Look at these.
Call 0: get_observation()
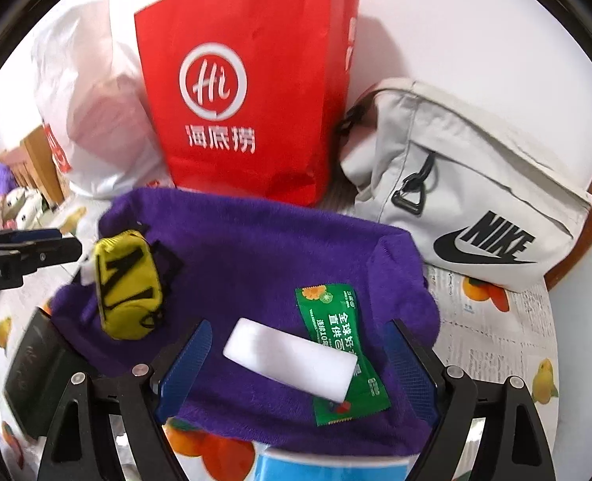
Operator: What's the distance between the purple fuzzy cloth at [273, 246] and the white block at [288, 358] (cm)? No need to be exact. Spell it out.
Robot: fourteen centimetres
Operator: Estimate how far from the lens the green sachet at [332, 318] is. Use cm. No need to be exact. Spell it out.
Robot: twenty centimetres
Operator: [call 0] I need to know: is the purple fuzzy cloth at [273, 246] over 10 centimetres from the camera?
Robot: yes
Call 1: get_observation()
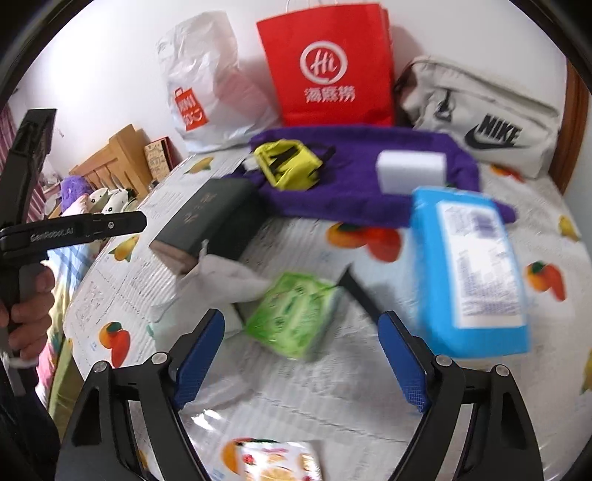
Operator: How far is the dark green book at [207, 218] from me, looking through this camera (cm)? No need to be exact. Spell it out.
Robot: twenty-one centimetres
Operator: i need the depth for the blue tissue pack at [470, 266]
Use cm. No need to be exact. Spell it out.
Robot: thirteen centimetres
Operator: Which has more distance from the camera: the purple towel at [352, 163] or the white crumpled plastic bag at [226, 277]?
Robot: the purple towel
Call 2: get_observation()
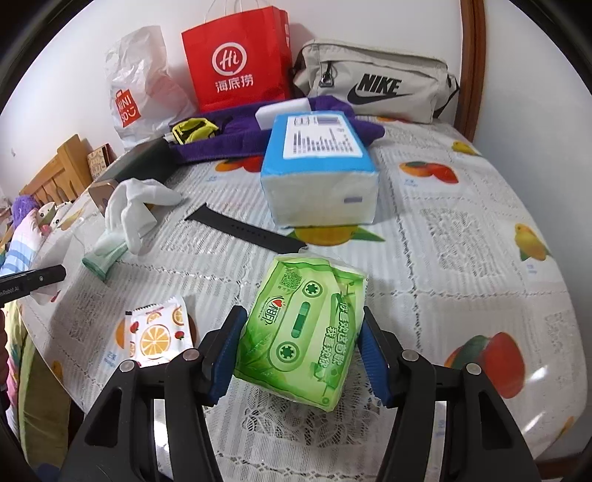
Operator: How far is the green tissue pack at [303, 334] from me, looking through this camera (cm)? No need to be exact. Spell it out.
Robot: ten centimetres
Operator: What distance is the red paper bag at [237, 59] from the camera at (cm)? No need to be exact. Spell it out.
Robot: thirty-five centimetres
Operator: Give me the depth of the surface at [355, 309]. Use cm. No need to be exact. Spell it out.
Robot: eleven centimetres
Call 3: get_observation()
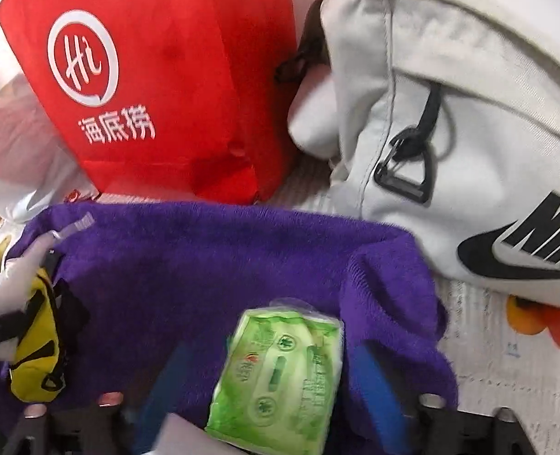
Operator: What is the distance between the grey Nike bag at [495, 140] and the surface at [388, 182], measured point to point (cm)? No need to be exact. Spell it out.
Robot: six centimetres
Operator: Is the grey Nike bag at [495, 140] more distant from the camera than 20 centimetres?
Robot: no
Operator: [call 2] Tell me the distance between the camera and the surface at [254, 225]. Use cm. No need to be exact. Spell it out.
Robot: twenty-one centimetres
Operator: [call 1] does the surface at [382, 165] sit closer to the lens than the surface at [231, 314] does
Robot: no
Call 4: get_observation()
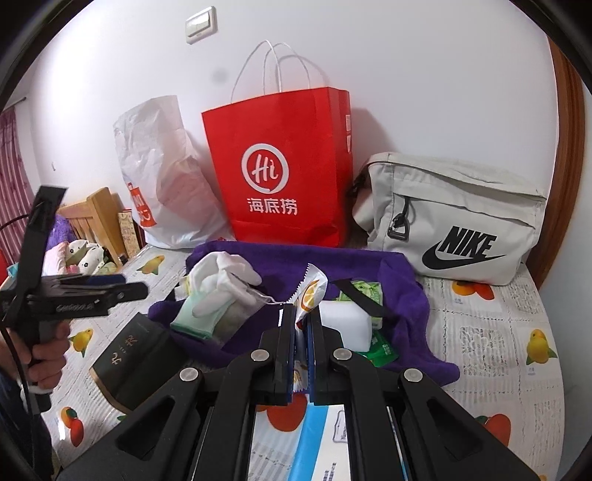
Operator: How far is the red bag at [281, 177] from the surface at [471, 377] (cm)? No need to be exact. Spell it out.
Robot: thirty-eight centimetres
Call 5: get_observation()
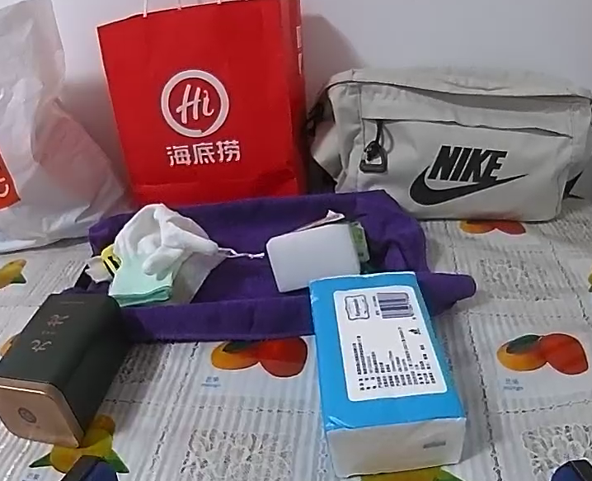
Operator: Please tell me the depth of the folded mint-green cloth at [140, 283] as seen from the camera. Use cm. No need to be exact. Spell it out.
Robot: forty-six centimetres
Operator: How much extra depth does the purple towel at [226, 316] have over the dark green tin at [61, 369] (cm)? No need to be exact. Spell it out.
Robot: nine centimetres
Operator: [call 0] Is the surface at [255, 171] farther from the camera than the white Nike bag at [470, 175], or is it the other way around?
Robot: the surface at [255, 171]
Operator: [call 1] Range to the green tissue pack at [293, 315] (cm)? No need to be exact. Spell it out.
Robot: seventeen centimetres
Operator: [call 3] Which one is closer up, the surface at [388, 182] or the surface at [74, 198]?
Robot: the surface at [388, 182]
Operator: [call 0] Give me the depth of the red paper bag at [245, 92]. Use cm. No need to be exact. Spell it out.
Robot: nineteen centimetres
